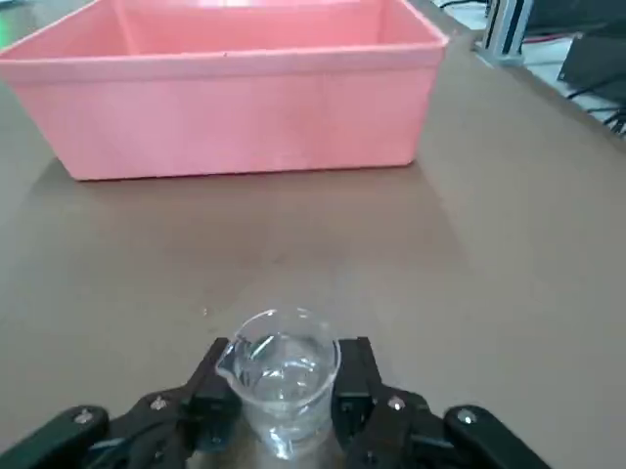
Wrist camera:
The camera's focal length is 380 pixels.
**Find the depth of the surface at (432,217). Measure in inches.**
11.1

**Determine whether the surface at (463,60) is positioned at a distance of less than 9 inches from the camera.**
no

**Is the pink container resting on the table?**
Yes, it is resting on the tabletop.

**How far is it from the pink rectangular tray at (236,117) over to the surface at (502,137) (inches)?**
10.2

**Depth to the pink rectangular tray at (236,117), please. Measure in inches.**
11.3

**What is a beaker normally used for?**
Holding, mixing and pouring liquids

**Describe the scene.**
A black two-fingered gripper holds a small clear beaker with a pouring lip above a plain grey-brown tabletop. A pink rectangular plastic bin sits farther back on the table. Part of a metal post, dark equipment and some cables show at the upper right.

